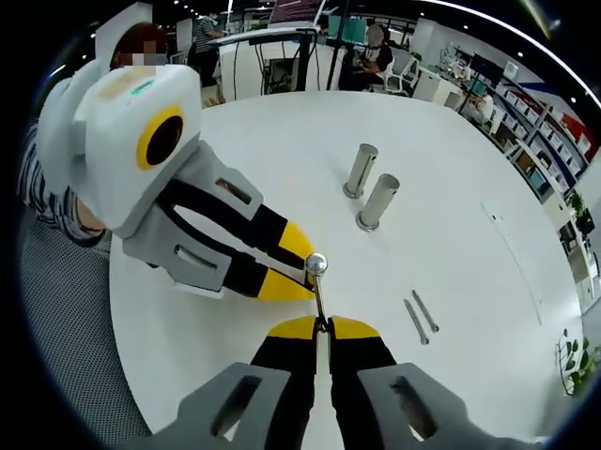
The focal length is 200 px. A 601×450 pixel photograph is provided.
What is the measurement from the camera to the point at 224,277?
0.101 meters

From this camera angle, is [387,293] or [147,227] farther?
[387,293]

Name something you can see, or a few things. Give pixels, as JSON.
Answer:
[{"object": "thin wire cotter pin", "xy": [320, 298]}]

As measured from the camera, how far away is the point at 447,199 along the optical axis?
0.256 m

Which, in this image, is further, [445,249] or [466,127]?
[466,127]

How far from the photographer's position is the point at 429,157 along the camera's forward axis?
31.2 centimetres

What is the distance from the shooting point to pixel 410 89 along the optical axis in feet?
7.755

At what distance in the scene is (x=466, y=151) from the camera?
0.383 meters

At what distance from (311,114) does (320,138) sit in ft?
0.290

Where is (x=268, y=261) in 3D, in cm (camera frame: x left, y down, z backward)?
(4.0, 2.9, -17.5)

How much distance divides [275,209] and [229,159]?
0.364 ft

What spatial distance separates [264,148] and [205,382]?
28.7cm

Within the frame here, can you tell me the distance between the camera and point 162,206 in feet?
0.289

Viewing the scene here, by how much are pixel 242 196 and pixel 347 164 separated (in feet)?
0.589

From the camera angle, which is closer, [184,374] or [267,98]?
[184,374]

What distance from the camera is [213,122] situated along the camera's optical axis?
11.77 inches

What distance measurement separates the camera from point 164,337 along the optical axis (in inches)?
4.78

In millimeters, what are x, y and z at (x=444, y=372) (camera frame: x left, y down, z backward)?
(-133, 145, -126)
